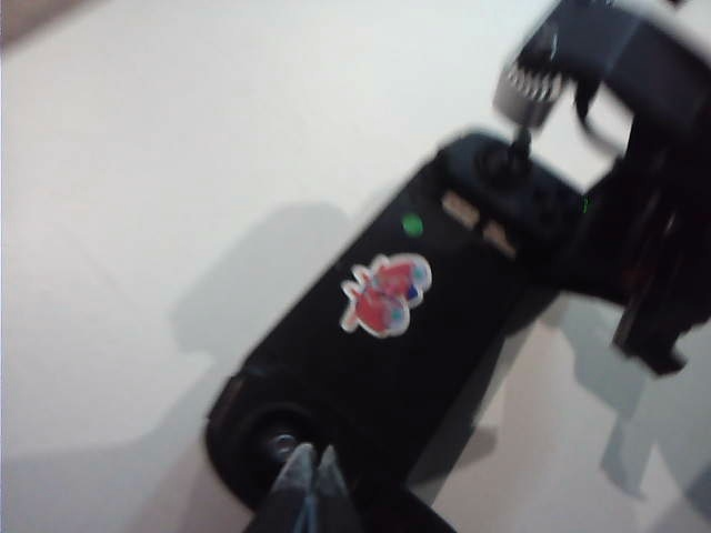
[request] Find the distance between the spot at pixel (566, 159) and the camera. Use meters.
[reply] 0.318
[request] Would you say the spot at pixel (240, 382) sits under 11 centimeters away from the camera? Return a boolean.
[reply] false
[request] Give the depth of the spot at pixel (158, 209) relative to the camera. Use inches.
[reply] 9.6
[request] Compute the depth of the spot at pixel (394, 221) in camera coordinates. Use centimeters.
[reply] 24.4
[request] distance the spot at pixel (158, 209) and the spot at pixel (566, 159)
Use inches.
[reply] 9.5
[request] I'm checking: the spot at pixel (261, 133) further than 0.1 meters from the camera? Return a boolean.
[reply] true
